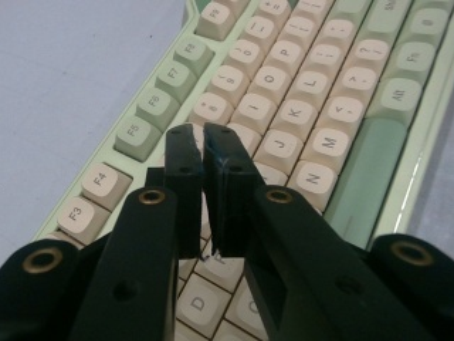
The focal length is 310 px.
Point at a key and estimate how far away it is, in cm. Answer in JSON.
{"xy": [105, 182], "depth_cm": 14.1}
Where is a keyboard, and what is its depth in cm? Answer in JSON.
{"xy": [322, 74], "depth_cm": 14.9}
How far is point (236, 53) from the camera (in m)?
0.161
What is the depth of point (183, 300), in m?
0.117
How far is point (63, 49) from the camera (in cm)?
25.3
